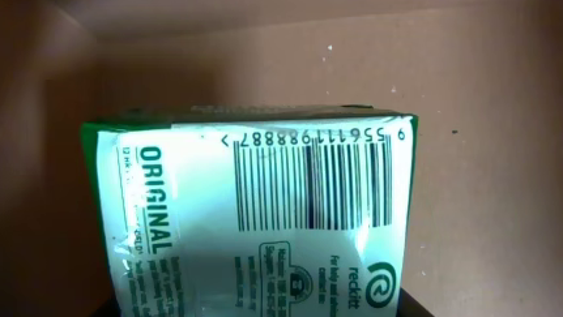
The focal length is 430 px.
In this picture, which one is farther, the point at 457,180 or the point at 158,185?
the point at 457,180

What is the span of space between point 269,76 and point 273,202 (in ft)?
0.255

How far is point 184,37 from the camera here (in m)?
0.141

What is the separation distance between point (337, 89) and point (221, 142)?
79 millimetres

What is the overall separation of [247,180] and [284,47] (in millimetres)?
82

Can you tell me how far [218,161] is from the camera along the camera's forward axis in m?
0.068

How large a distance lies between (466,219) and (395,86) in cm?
4.8

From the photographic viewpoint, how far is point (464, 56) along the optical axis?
0.139 metres

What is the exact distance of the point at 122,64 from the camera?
0.459 ft

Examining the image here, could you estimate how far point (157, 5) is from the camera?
11.6cm

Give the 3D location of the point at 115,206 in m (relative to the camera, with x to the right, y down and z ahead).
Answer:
(-0.027, 0.008, 0.069)

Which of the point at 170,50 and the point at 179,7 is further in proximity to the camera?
the point at 170,50

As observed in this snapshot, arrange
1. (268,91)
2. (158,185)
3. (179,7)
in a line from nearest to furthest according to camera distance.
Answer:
(158,185) < (179,7) < (268,91)

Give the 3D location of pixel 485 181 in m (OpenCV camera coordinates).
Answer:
(0.064, 0.007, 0.136)

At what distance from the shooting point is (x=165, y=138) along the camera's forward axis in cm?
6.7

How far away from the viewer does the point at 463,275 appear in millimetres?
133

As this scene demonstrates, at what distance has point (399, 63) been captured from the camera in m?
0.140

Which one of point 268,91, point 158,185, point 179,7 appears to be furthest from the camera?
point 268,91

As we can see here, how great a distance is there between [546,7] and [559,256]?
0.260 feet

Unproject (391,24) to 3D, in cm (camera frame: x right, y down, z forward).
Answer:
(3.6, -4.5, 14.0)

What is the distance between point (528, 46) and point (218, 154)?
0.120 metres

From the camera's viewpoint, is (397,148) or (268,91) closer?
(397,148)

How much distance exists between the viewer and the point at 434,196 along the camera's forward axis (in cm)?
13.6
